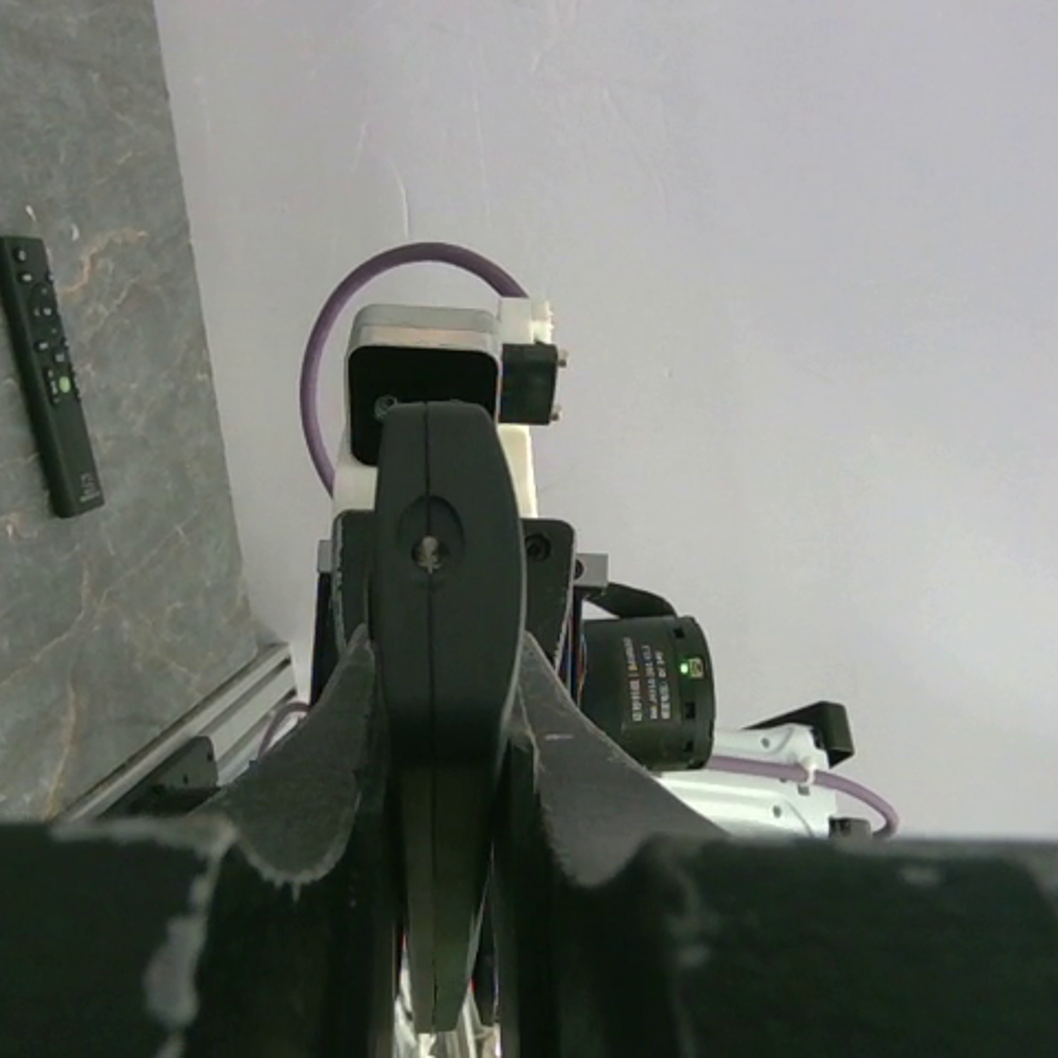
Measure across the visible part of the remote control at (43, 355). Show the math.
Actual span ≈ 14.9 cm
Endpoints: (15, 237), (81, 511)
Span in the image = √((81 - 15)² + (511 - 237)²) = 282 px
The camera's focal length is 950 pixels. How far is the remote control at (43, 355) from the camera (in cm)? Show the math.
Depth = focal length · actual span / span in the image = 950 · 14.9 / 282 = 50.2 cm
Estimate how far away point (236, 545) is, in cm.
78.5
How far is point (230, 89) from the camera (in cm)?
79.0
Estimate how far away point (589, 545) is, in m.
0.817
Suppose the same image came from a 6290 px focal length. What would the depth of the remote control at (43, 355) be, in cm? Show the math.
Depth = focal length · actual span / span in the image = 6290 · 14.9 / 282 = 332.3 cm
